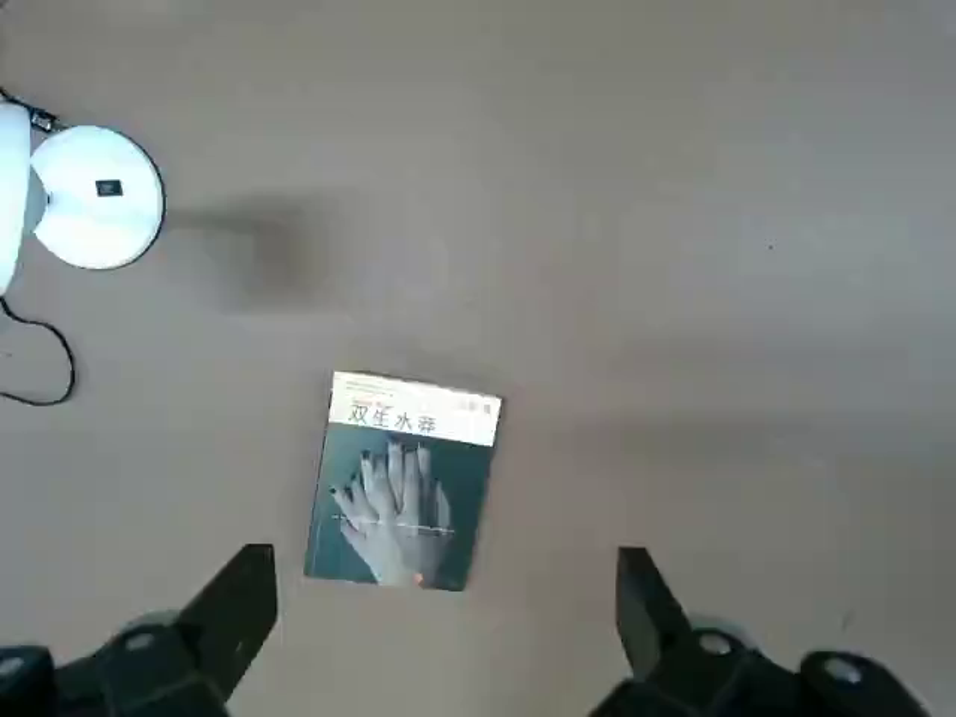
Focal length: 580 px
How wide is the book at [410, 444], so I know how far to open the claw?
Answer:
16.6 centimetres
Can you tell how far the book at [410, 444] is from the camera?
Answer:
57.5 centimetres
